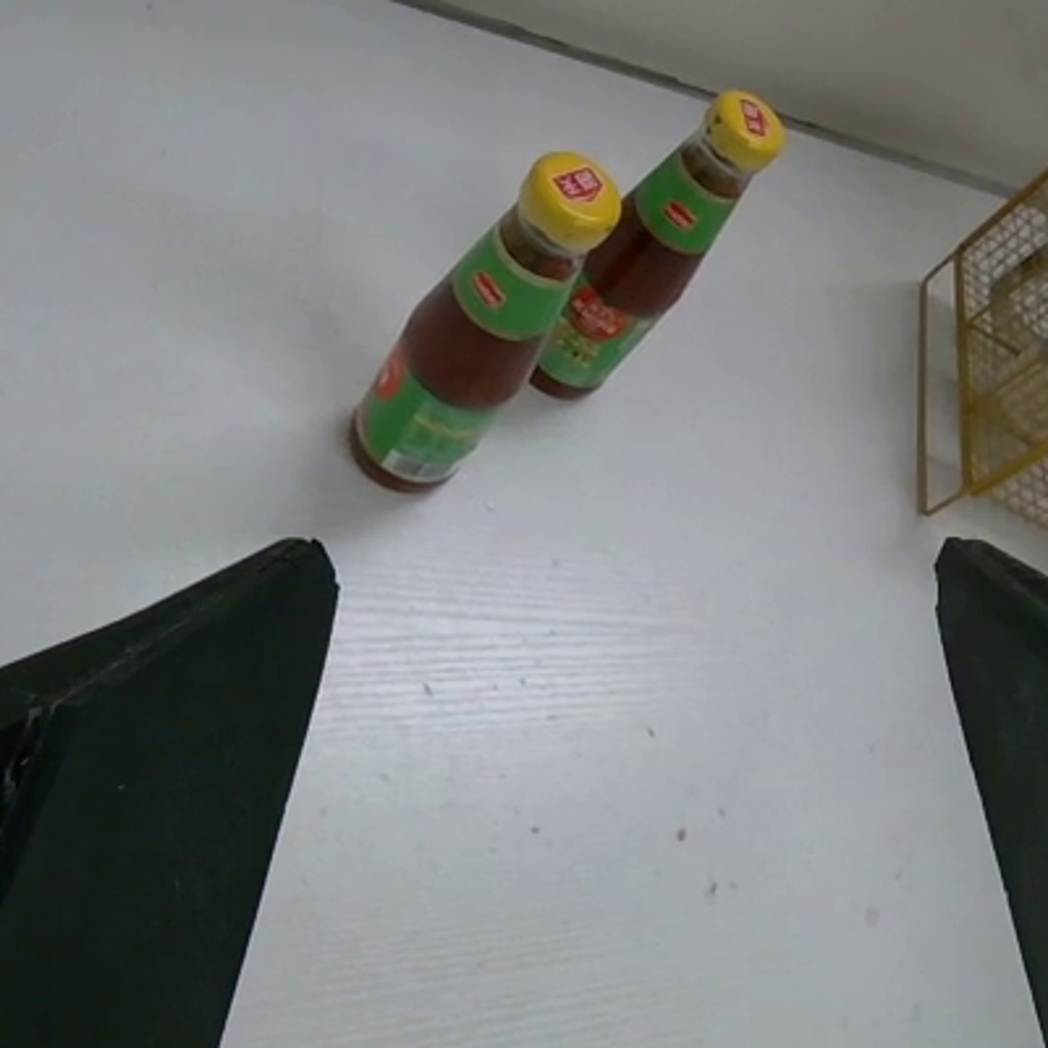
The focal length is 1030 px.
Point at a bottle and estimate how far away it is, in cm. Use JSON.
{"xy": [470, 341], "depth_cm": 37.8}
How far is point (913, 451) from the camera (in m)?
0.66
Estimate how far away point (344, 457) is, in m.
0.46
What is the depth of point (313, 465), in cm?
44.9
